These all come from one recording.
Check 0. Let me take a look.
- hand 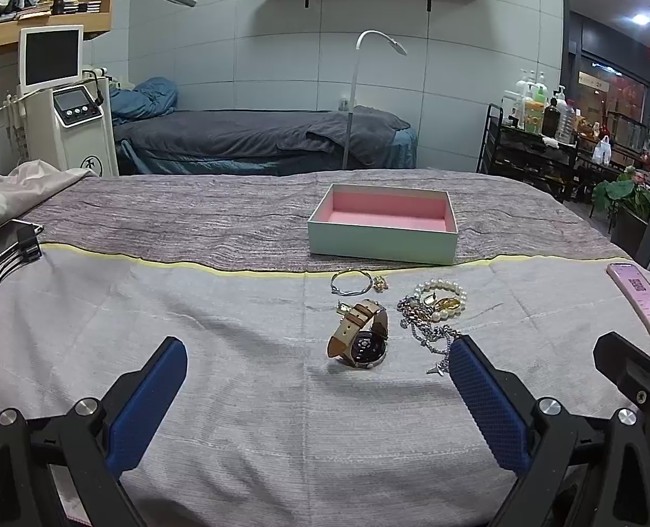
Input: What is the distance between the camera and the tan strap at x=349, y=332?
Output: 10.0 inches
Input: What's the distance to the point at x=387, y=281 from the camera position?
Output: 15.1 inches
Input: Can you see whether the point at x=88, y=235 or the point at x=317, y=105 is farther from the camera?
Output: the point at x=317, y=105
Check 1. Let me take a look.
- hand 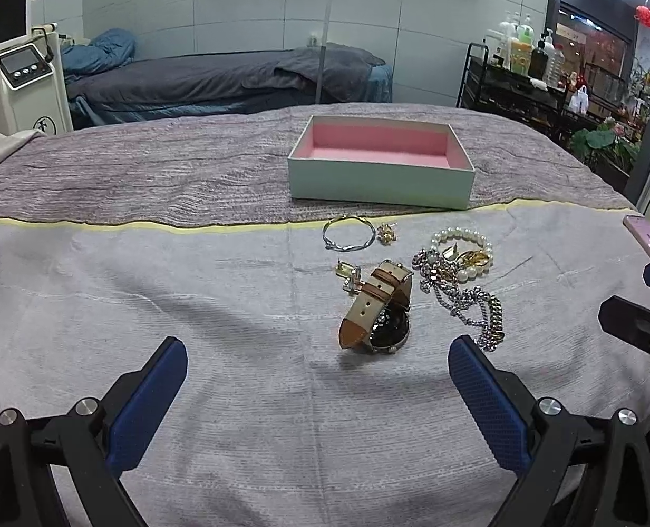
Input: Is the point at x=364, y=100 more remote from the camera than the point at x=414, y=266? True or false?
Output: true
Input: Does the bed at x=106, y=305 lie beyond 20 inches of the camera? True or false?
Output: false
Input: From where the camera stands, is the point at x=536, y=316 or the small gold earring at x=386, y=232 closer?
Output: the point at x=536, y=316
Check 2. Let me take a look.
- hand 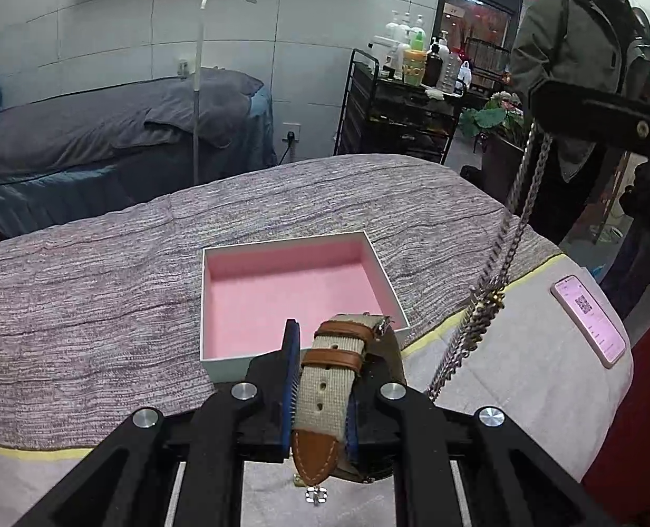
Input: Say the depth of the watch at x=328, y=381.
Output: 3.3 inches
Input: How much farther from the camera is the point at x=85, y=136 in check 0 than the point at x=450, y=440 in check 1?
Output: 30.7 inches
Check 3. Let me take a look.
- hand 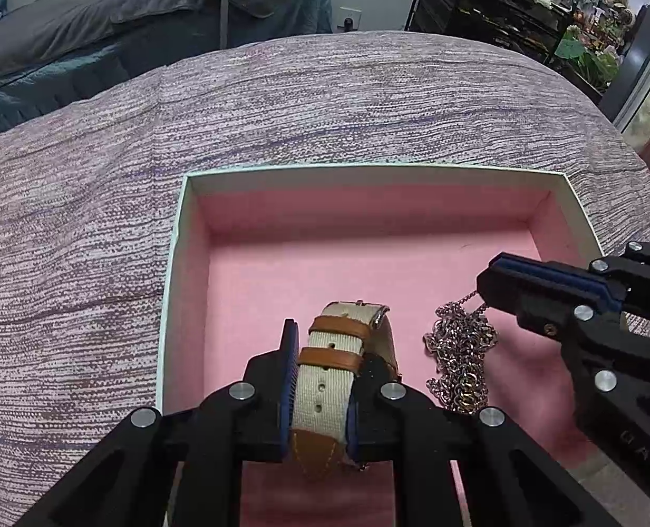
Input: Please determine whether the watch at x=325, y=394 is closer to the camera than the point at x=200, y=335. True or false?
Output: true
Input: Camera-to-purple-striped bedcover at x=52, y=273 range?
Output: 5.7 inches
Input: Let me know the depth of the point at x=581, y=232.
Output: 5.2 inches
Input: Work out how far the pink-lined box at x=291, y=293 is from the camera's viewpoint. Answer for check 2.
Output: 15.1 inches
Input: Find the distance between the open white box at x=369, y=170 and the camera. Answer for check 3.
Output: 5.2 inches
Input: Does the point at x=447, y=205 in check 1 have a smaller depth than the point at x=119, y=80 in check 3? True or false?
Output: true
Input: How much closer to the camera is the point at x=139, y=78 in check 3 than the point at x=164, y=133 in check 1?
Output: 9.8 inches
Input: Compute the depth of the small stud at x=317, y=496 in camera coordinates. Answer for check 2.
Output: 8.7 inches
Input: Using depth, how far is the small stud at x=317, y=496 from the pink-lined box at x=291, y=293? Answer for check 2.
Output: 9.1 inches
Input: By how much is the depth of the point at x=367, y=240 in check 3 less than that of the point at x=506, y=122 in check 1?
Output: 16.0 inches
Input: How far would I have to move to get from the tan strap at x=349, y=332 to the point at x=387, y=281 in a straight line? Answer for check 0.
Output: 5.7 inches
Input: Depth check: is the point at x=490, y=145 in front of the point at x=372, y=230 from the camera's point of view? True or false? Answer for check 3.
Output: false
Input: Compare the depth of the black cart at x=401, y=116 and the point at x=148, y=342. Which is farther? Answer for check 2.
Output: the black cart at x=401, y=116
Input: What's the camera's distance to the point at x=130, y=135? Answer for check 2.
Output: 28.4 inches
